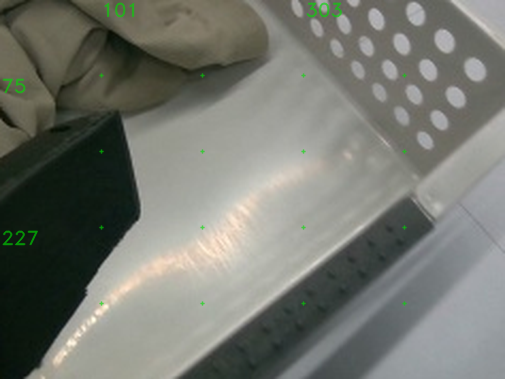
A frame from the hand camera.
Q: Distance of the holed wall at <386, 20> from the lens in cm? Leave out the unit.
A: 17.1
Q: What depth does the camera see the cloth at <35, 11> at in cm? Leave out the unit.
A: 19.2
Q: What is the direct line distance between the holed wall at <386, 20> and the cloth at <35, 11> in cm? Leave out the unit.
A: 13.7
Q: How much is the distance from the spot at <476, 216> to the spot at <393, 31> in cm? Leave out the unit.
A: 9.3
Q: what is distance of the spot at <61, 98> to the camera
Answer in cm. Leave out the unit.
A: 21.0
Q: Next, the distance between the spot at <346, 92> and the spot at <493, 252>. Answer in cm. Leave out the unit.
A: 10.1
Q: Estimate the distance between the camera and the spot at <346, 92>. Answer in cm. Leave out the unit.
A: 22.1
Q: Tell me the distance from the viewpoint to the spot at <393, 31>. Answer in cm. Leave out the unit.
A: 17.1
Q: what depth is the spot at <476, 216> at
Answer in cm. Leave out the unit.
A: 20.0
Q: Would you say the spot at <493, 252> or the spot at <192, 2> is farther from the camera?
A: spot at <192, 2>
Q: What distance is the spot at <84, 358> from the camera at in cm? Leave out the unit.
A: 18.0
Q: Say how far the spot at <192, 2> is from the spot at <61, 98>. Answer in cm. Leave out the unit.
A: 7.6
